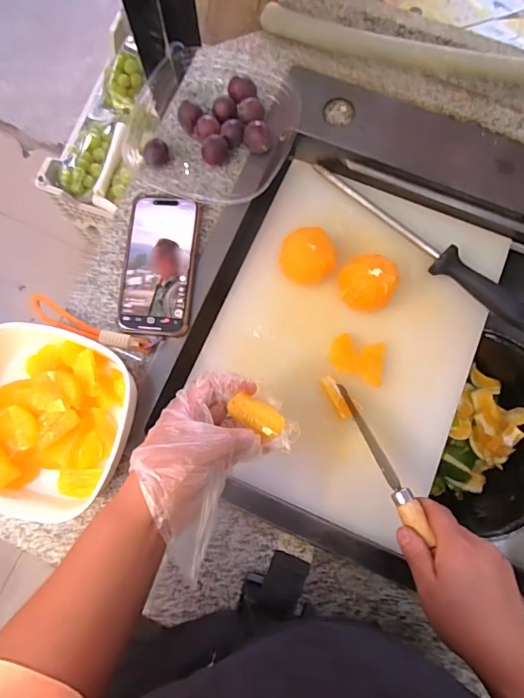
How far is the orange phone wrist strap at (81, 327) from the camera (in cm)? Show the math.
Opposite edges: (30, 303), (150, 352)
Physical span parallel to the image plane ≈ 14.0 cm
Apparent span = sqrt((150 - 30)^2 + (352 - 303)^2) = 130 px
Focal length ≈ 440 px
Distance from the camera = focal length * physical span / apparent span = 440 * 14.0 / 130 = 47.4 cm
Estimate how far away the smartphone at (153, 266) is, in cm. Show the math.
Opposite edges: (167, 195), (152, 336)
Physical span parallel to the image plane ≈ 15.1 cm
Apparent span = sqrt((167 - 152)^2 + (336 - 195)^2) = 142 px
Distance from the camera = focal length * physical span / apparent span = 440 * 15.1 / 142 = 46.8 cm
